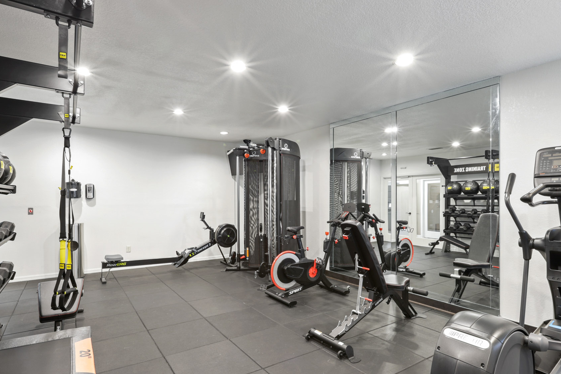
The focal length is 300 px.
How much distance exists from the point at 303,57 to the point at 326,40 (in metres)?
0.35

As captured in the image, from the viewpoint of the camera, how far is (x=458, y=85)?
3.91 m

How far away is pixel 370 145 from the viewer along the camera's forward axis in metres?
5.23

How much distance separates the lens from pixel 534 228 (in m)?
3.33

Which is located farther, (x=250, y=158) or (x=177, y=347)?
(x=250, y=158)

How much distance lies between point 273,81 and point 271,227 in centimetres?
244

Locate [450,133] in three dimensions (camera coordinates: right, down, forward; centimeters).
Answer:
(226, -70, 427)

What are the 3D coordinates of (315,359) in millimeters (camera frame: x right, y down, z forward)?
(295, 1503, 2614)

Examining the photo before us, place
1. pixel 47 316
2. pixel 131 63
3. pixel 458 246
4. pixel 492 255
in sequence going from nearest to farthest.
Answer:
pixel 47 316 < pixel 131 63 < pixel 492 255 < pixel 458 246

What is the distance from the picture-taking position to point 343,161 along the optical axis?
222 inches

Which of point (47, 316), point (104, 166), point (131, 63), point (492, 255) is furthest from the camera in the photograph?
point (104, 166)

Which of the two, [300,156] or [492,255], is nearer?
[492,255]

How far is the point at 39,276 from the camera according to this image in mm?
5034

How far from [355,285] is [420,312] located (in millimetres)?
1314

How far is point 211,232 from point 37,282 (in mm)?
3097

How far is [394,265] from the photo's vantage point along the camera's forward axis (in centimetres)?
472

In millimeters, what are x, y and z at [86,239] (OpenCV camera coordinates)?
(-3712, 994, 5511)

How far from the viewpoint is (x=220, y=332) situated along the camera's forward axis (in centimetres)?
308

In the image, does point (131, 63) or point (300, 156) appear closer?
point (131, 63)

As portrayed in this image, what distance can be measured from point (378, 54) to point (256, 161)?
3476 millimetres

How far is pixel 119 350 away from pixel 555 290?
375 cm

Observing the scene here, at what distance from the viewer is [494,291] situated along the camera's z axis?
3580mm

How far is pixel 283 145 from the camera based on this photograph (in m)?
5.39
